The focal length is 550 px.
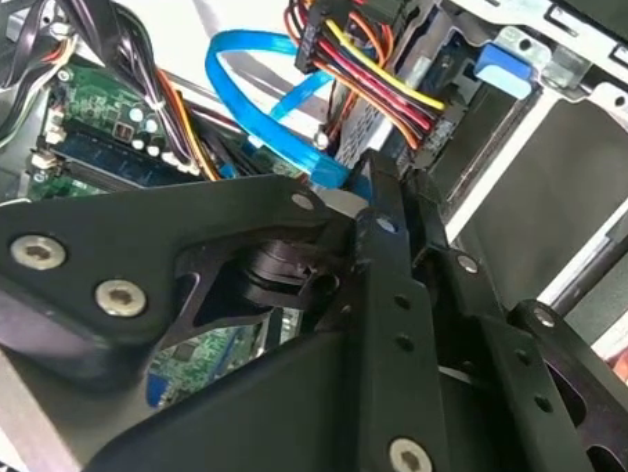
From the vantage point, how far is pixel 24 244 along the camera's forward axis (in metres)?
0.075

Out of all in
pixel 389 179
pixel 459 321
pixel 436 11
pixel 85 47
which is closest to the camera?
pixel 459 321

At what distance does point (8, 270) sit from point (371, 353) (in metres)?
0.048

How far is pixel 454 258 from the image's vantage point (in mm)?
131

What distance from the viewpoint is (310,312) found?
0.117m

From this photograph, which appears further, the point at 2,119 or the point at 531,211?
the point at 2,119

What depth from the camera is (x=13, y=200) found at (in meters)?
0.344

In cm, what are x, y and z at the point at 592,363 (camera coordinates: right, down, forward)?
(5.7, 2.6, 10.9)

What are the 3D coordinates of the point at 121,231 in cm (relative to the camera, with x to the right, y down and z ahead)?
(-2.9, -0.1, 8.5)

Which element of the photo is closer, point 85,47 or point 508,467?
point 508,467

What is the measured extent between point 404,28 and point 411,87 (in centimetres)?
5.6

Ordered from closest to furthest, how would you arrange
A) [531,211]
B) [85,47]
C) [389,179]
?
1. [389,179]
2. [531,211]
3. [85,47]

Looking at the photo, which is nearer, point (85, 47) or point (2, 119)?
point (85, 47)

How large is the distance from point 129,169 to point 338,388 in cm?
27.4

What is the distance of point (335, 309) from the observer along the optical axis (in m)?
0.101

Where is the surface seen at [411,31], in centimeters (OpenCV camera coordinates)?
(3.7, -7.9, 20.5)

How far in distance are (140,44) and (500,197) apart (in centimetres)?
19.8

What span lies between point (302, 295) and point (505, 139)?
0.320 feet

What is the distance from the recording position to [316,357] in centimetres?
8.5

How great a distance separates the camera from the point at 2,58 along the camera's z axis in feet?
0.820

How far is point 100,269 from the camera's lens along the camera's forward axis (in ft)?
0.253

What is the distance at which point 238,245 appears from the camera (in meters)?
0.102

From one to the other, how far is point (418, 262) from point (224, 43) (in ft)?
0.341
